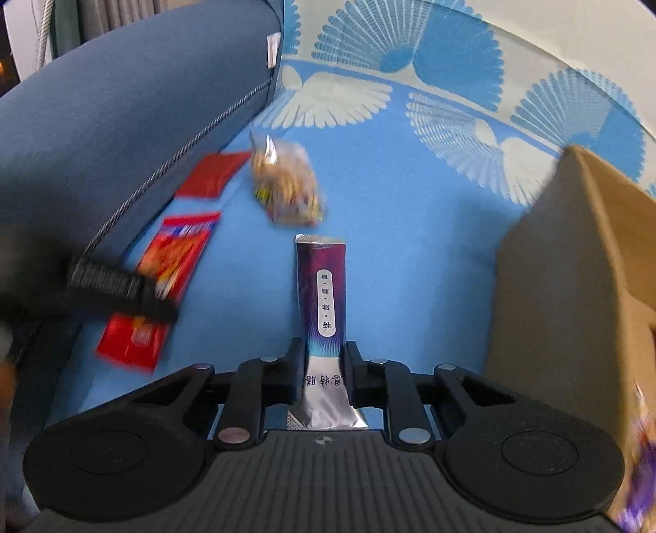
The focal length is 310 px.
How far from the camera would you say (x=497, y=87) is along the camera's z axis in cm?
30.9

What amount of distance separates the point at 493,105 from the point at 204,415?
45.8cm

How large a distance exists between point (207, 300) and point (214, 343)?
34 millimetres

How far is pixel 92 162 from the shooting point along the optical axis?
0.164 meters

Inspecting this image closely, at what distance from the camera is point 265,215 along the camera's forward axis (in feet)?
0.841

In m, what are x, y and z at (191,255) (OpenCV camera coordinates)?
(-0.098, -0.015, 0.210)

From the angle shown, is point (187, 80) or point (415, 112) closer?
point (187, 80)

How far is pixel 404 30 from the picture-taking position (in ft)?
0.985

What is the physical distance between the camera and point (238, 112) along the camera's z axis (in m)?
0.328

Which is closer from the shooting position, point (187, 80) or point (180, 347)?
point (180, 347)

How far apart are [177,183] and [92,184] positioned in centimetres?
10.7

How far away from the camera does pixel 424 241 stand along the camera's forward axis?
0.250 meters

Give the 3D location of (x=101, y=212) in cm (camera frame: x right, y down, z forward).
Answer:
(-17.5, -4.9, 18.9)

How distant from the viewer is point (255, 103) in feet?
1.172

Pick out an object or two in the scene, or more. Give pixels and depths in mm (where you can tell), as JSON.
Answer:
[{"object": "cardboard box", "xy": [574, 287], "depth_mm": 118}, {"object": "purple stick pouch", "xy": [323, 295]}, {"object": "blue patterned cover", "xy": [410, 204], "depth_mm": 274}]

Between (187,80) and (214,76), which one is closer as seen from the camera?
(187,80)

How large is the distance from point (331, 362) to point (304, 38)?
0.433 metres

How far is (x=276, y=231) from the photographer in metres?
0.248
